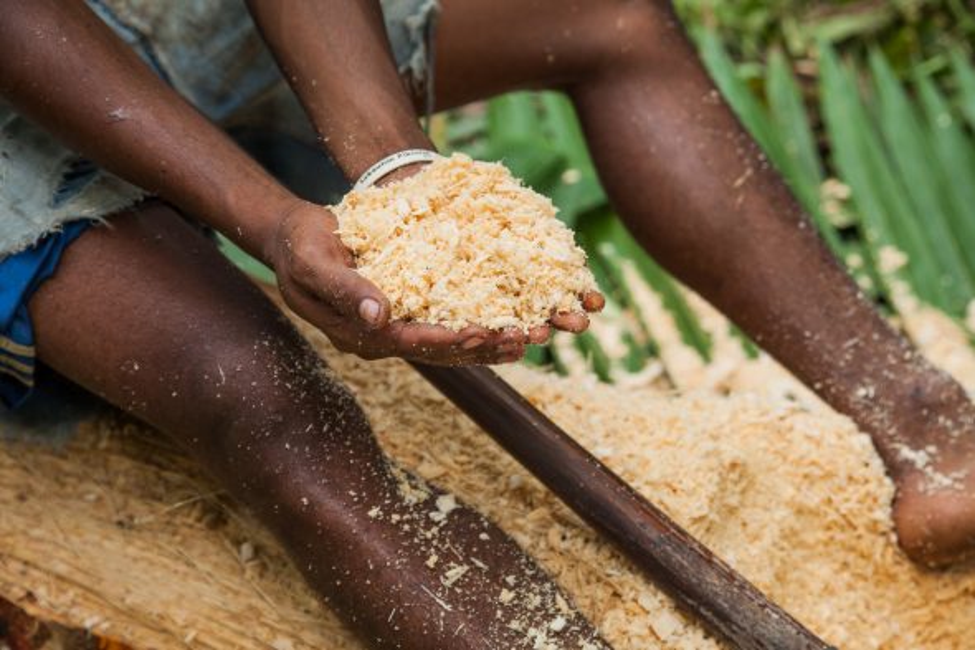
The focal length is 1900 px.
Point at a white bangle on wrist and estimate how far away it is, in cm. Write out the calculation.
Position in the image: (394, 166)
Edge pixels: (356, 182), (433, 151)
Span in pixels = √((433 − 356)² + (182 − 151)²) = 83 px
True span ≈ 5.8 cm
Distance = focal length × true span / span in pixels = 1900 × 5.8 / 83 = 132.8 cm
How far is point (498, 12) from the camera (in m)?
1.54
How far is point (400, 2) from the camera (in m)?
1.53
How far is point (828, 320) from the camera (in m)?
1.52
